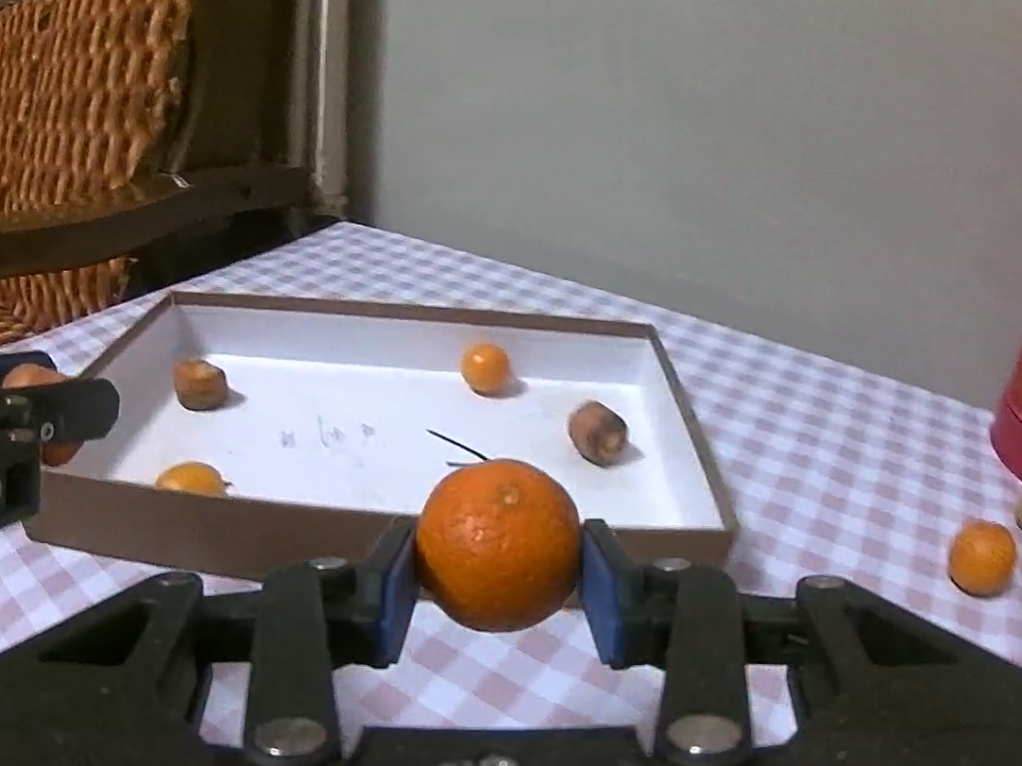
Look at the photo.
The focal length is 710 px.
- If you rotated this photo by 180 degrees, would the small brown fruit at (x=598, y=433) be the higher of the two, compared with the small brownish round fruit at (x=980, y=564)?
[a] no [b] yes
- a
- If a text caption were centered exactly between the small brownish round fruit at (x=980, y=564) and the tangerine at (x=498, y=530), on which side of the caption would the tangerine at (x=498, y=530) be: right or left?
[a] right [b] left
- b
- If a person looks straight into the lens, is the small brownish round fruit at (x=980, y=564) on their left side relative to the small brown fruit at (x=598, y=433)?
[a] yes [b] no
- a
